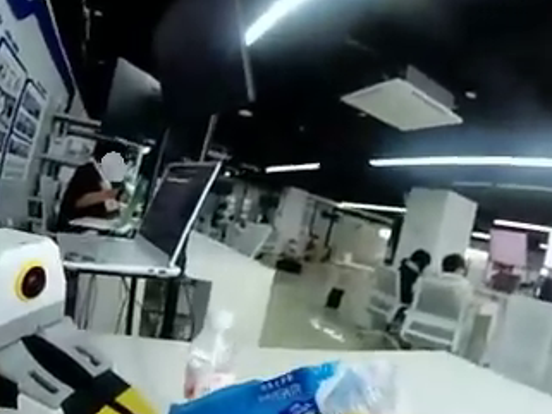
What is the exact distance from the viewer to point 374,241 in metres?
5.189

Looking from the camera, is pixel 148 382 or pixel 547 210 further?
pixel 547 210

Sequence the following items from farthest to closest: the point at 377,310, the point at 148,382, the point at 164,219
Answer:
the point at 377,310
the point at 164,219
the point at 148,382

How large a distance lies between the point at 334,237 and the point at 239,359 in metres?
4.747

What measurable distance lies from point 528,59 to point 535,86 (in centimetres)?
39.7

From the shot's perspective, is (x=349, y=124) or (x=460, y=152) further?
(x=349, y=124)

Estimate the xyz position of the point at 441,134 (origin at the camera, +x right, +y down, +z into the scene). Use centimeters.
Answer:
(198.9, -93.8, 410.8)

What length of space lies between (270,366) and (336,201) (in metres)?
4.881

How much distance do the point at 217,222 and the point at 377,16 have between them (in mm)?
3730

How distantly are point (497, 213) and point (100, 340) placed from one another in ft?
17.928

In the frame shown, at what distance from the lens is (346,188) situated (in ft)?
17.865

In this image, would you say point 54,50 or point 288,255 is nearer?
point 54,50

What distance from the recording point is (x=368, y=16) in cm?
254.8

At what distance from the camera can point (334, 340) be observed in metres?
3.458

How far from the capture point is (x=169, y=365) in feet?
1.929

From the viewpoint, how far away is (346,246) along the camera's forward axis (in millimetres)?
5249

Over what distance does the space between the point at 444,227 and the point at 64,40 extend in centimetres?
560.2

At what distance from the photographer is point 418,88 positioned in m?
2.972

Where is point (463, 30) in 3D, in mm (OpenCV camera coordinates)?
(1341, -1401, 2271)

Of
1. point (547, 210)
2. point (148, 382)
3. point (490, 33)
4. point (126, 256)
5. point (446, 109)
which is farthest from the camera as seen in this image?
point (547, 210)

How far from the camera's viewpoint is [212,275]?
206.2 centimetres

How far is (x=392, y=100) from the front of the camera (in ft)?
10.894

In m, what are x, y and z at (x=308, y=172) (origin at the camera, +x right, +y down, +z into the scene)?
(0.489, -0.522, 5.495)
